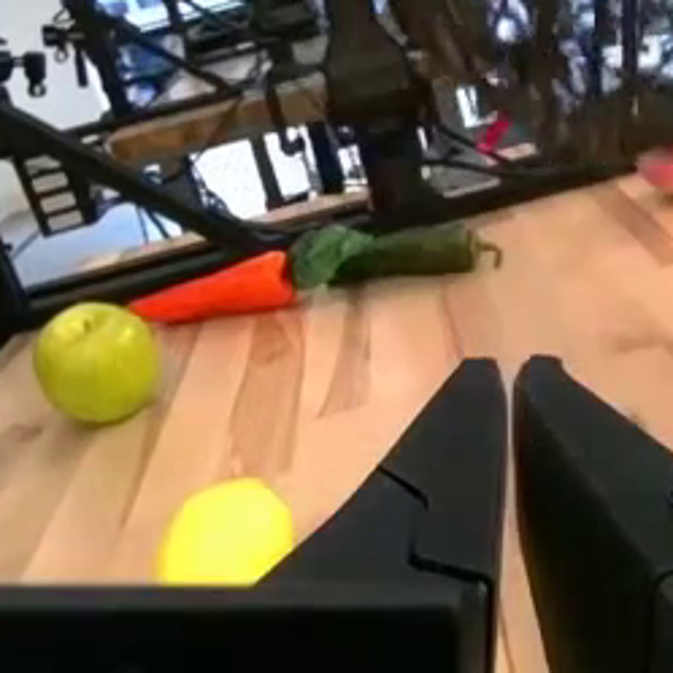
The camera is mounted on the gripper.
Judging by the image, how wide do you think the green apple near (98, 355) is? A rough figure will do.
7 centimetres.
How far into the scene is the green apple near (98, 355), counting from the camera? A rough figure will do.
55 centimetres.
